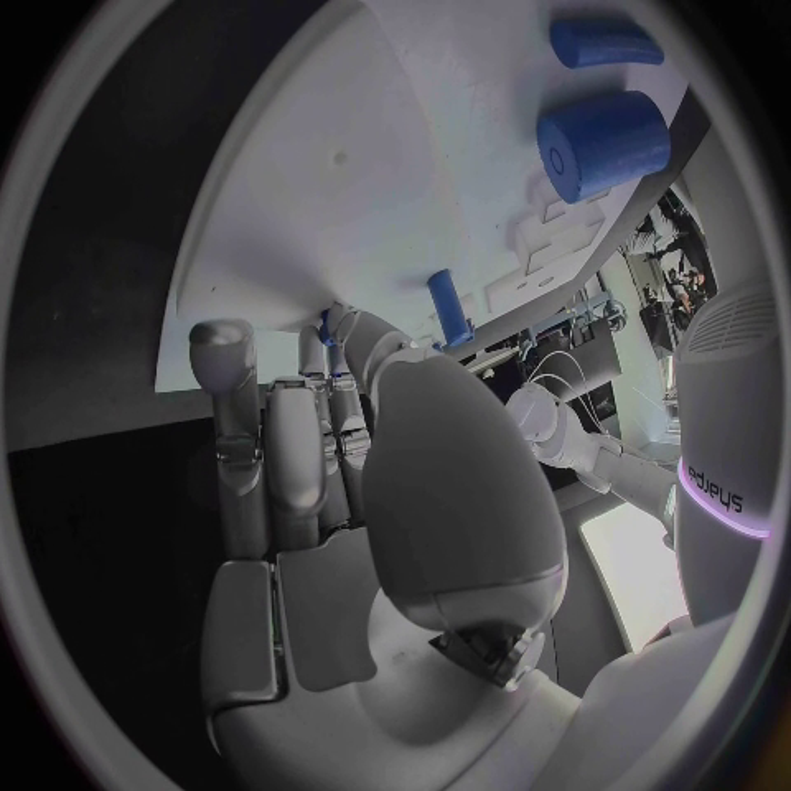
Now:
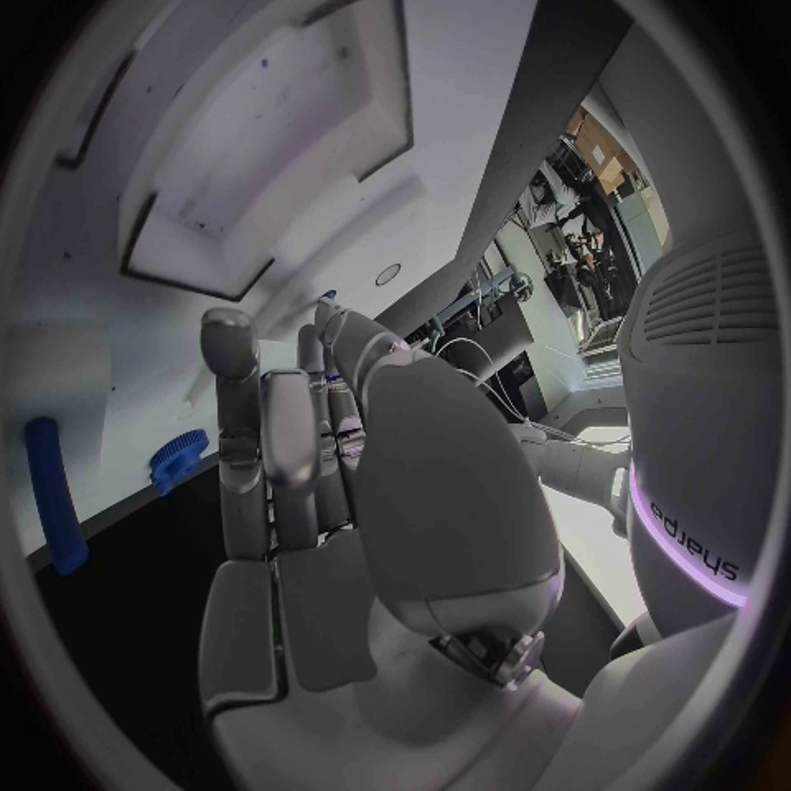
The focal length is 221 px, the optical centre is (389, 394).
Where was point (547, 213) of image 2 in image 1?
[646, 242]
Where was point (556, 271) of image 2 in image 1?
[651, 306]
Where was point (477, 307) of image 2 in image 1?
[570, 326]
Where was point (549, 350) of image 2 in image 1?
[635, 392]
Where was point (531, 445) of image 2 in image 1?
[607, 453]
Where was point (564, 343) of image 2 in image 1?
[651, 387]
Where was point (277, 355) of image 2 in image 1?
[476, 309]
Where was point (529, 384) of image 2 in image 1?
[611, 421]
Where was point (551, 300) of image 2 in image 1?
[644, 337]
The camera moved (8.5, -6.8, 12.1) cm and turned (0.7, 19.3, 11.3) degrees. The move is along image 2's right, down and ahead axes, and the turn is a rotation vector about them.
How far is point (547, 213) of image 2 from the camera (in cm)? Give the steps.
Same point in image 1: (646, 242)
Lens distortion: too large to triangulate
Depth ≈ 166.9 cm
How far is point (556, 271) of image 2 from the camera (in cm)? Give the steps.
Same point in image 1: (651, 306)
Lens distortion: too large to triangulate
Depth ≈ 247.2 cm
